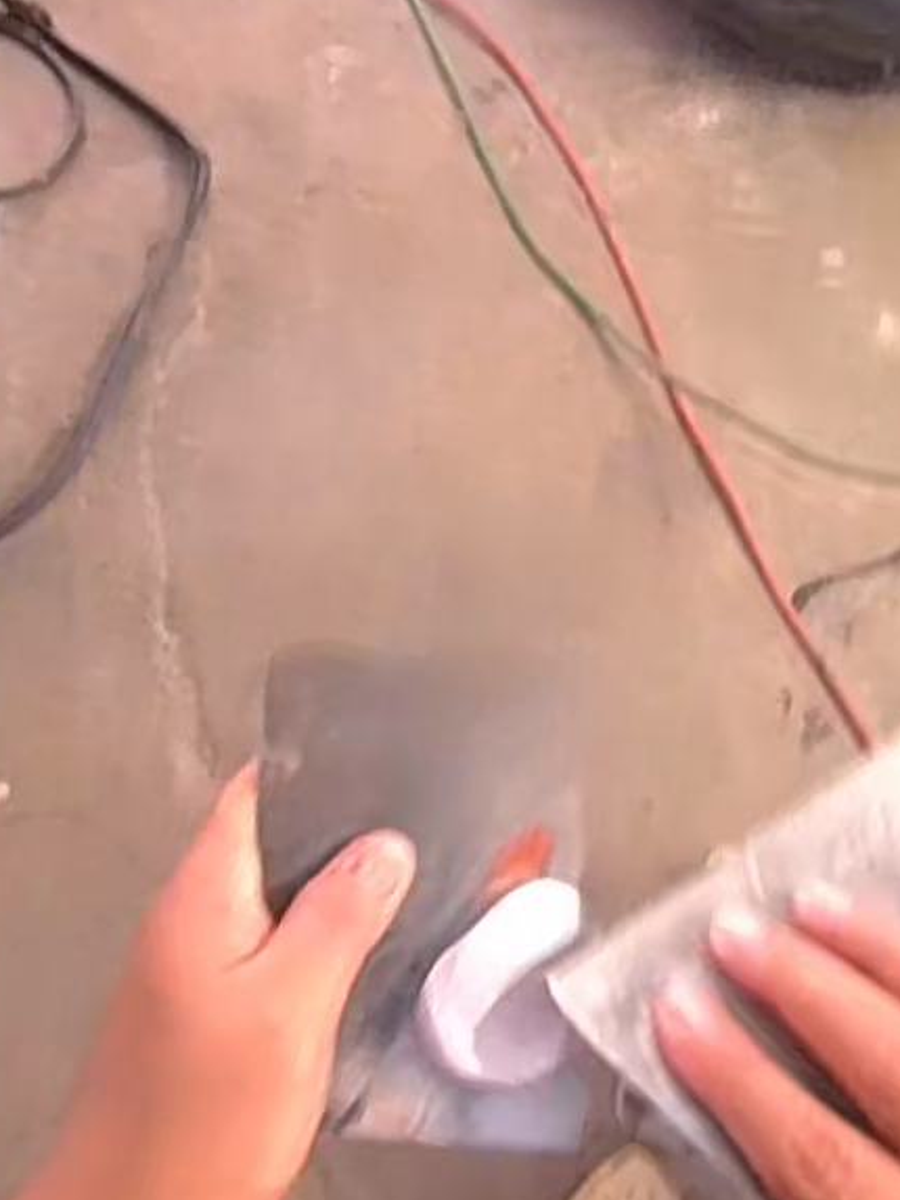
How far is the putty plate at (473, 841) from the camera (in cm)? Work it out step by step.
Edges: (412, 655), (432, 1147)
True span ≈ 13.9 cm
Apparent span = √((432 - 412)² + (1147 - 655)²) = 492 px
Focal length ≈ 1240 px
Depth = focal length · true span / apparent span = 1240 · 13.9 / 492 = 35.0 cm
